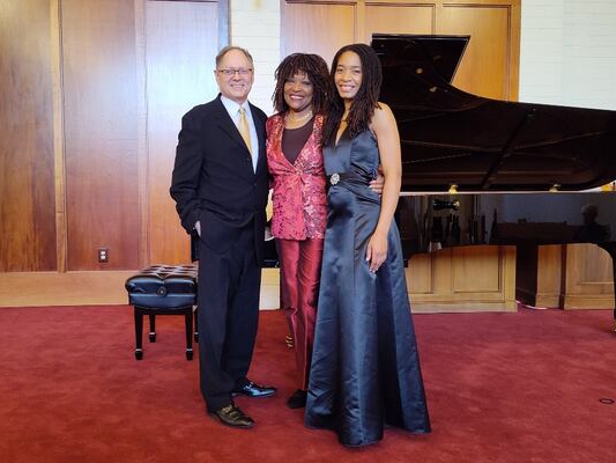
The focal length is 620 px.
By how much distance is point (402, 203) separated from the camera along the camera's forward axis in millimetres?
3580

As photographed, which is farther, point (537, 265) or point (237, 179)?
point (537, 265)

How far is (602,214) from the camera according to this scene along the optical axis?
3.91 metres

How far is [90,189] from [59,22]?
137cm

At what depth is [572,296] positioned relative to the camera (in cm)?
509

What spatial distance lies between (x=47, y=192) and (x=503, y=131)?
368 cm

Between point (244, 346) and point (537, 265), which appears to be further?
point (537, 265)

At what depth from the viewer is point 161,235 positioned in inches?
209

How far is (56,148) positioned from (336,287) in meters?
3.75

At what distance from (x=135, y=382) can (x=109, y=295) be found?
2329 mm

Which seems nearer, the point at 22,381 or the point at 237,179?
the point at 237,179

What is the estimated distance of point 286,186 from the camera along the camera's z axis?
8.05ft

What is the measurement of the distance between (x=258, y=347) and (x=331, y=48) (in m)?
2.65

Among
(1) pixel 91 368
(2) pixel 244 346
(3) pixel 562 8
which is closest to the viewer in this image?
(2) pixel 244 346

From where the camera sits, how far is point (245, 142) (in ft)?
8.12

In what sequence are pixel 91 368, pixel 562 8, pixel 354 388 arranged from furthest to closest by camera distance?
pixel 562 8, pixel 91 368, pixel 354 388

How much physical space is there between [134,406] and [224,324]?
2.00ft

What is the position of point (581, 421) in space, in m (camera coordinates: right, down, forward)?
(1.12, 0.78, 2.53)

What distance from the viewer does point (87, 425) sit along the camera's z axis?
2.50 m

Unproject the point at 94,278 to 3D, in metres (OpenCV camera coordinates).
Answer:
(-1.80, 0.39, 5.29)

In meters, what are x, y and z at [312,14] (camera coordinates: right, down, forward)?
(0.04, -1.77, 5.11)

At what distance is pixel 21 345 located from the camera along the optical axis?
382 cm

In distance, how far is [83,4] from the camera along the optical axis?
5151 millimetres
